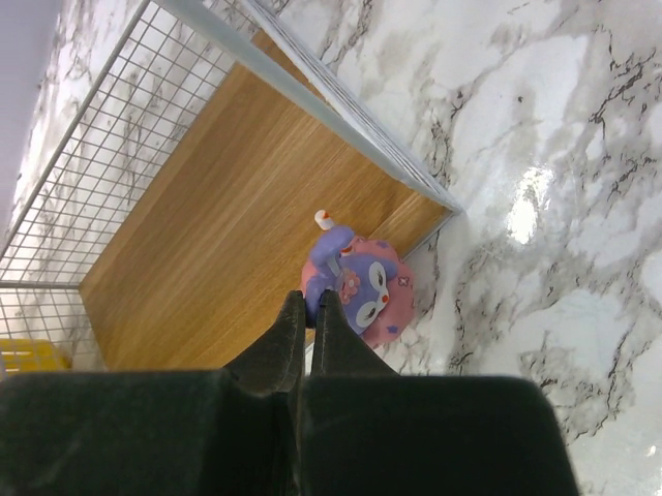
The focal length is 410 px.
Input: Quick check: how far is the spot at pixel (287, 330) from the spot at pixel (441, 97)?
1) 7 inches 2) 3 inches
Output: 1
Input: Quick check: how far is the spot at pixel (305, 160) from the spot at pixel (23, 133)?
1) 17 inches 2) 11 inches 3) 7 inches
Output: 1
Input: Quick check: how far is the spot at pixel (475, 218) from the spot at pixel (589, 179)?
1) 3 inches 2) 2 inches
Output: 2
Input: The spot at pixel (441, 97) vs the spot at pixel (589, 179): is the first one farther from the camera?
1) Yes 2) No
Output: 1
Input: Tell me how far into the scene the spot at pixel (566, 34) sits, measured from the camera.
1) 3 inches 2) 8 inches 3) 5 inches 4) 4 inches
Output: 2
